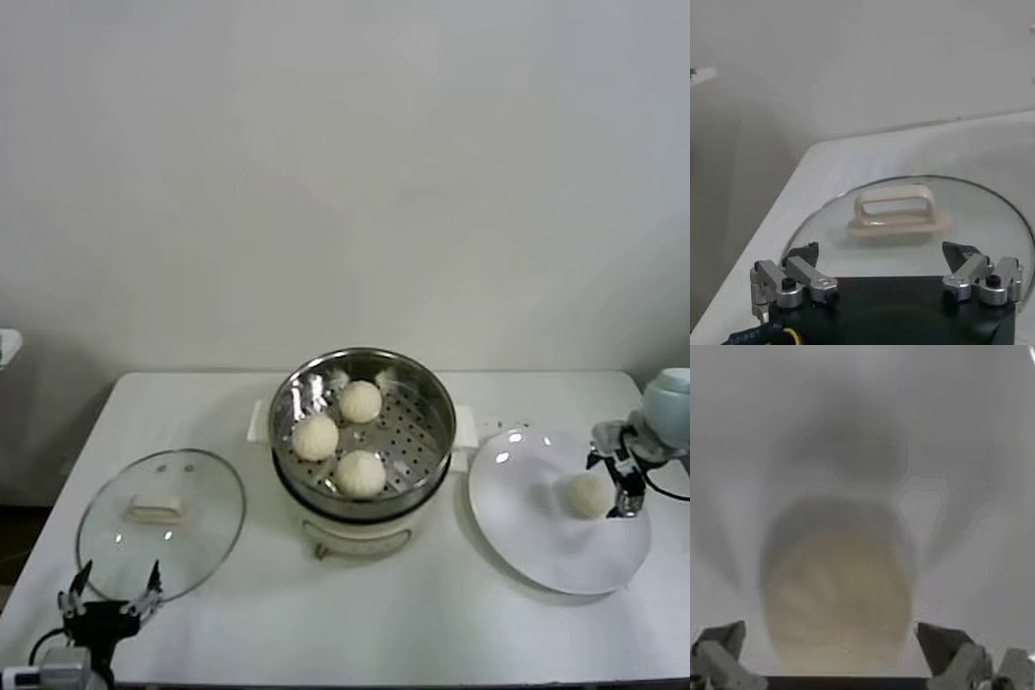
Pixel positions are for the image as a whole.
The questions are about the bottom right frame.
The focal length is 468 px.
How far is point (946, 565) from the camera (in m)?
0.26
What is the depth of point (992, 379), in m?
0.25
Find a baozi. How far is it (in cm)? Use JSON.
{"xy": [837, 589], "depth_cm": 25.3}
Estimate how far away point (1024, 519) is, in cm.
25.8
